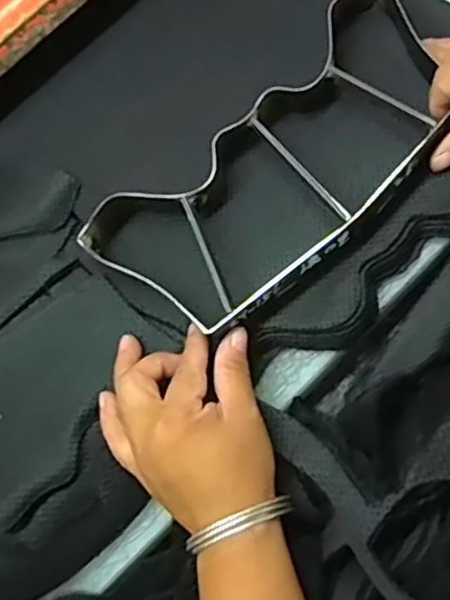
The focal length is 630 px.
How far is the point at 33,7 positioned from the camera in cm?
46.5

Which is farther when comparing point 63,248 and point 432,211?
point 63,248

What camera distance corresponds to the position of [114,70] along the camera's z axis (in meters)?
0.509

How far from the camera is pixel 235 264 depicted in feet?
1.428

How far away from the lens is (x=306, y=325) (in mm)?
419

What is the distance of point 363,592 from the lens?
368 millimetres

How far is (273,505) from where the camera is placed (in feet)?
1.255

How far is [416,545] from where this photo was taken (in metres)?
0.391

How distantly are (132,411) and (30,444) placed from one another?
9.1 cm

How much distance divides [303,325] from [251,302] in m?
0.040

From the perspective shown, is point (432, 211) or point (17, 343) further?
point (17, 343)

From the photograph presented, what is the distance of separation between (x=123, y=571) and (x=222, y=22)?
1.364 ft

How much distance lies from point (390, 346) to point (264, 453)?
12.2 cm

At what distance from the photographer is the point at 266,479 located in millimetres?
387

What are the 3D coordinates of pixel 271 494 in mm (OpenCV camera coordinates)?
(29, 113, 385)

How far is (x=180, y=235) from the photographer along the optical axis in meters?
0.460

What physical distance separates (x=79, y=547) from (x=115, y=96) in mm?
327

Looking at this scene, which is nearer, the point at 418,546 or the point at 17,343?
the point at 418,546

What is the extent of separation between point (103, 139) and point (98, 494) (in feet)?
0.836

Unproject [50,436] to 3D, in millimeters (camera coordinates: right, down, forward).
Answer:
(-114, 89, 449)

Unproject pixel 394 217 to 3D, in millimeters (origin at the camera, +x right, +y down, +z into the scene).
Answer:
(117, -57, 419)
